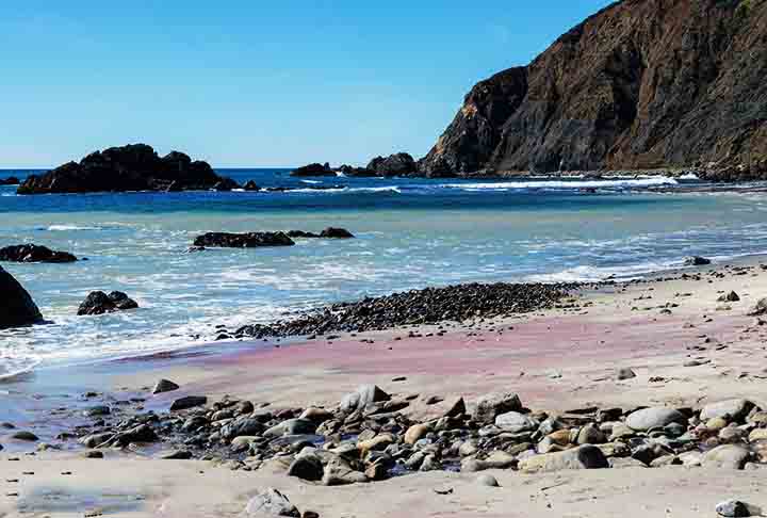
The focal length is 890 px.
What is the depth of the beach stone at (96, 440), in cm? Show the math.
Edge pixels: (81, 443), (115, 434)
Real span ≈ 32.9 cm
Span in the image = √((115 − 81)² + (443 − 434)²) = 35 px
Distance = focal length × real span ÷ span in the image = 890 × 32.9 ÷ 35 = 836.6 cm
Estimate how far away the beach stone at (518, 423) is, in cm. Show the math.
Edge pixels: (493, 423), (536, 423)
Real span ≈ 37.4 cm
Span in the image = 536 − 493 = 43 px
Distance = focal length × real span ÷ span in the image = 890 × 37.4 ÷ 43 = 774.1 cm
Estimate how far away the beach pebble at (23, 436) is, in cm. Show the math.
Edge pixels: (11, 434), (38, 438)
Real span ≈ 25.9 cm
Span in the image = √((38 − 11)² + (438 − 434)²) = 27 px
Distance = focal length × real span ÷ span in the image = 890 × 25.9 ÷ 27 = 853.7 cm
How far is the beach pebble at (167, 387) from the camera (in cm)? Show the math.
Edge pixels: (152, 390), (179, 385)
Real span ≈ 33.5 cm
Span in the image = √((179 − 152)² + (390 − 385)²) = 27 px
Distance = focal length × real span ÷ span in the image = 890 × 33.5 ÷ 27 = 1104.3 cm
